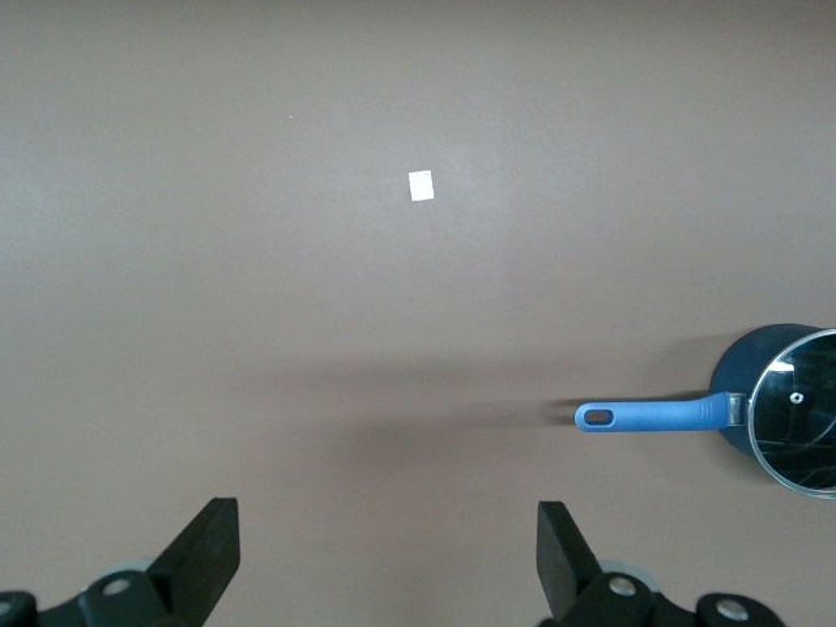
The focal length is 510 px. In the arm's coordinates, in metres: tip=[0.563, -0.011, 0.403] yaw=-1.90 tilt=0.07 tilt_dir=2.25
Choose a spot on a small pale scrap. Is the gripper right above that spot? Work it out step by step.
Small pale scrap: at (419, 179)
Where the gripper would land: (426, 321)
Offset right in the picture ≈ -0.004 m
Offset up in the picture ≈ 0.157 m
Picture right, in the arm's axes = (cos(yaw), sin(yaw)) = (cos(-1.90), sin(-1.90)) = (-0.323, -0.946)
Picture up, in the arm's axes = (-sin(yaw), cos(yaw)) = (0.946, -0.323)
Move = offset right · picture right + offset up · picture up = -0.004 · (-0.323, -0.946) + 0.157 · (0.946, -0.323) = (0.150, -0.047) m
Target = tip + move = (0.563, -0.011) + (0.150, -0.047) = (0.713, -0.058) m
Length of the move = √(0.150² + (-0.047)²) = 0.157 m
Lined up (within 0.02 m)? 0.157 ≥ 0.02, so no
